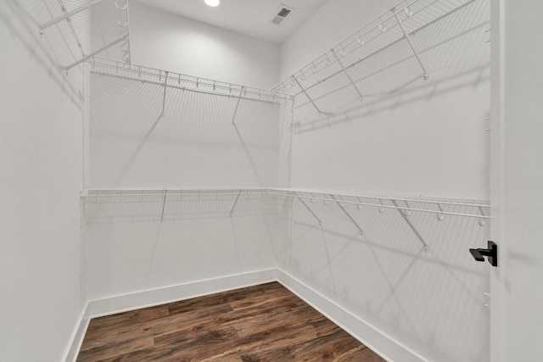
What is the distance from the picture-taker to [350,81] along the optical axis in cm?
185

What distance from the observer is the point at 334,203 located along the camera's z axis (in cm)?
207

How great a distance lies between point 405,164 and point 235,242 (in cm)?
181

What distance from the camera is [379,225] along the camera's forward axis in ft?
5.49

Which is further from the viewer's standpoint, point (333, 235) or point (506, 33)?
point (333, 235)

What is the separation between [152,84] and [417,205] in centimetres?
233

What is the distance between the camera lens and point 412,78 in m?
1.48

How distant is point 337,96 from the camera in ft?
6.75

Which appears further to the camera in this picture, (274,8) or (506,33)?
(274,8)

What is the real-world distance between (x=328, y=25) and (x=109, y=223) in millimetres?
2552

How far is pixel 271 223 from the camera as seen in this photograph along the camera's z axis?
2.83 meters

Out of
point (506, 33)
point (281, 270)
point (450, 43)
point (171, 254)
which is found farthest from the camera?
point (281, 270)

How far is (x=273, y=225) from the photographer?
9.35ft

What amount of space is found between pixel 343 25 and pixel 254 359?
8.35 ft

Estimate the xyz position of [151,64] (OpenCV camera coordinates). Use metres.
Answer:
(-1.09, -1.06, 2.24)

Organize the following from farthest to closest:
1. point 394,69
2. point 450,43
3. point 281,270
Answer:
point 281,270
point 394,69
point 450,43

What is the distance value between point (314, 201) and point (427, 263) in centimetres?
108

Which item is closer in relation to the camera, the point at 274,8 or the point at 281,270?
the point at 274,8

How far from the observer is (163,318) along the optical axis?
203 cm

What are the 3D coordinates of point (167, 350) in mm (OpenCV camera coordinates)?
(-696, 1136, 1649)

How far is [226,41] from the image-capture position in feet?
8.43

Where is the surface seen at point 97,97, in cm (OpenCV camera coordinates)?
(-145, -70, 206)

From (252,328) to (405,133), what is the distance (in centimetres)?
177
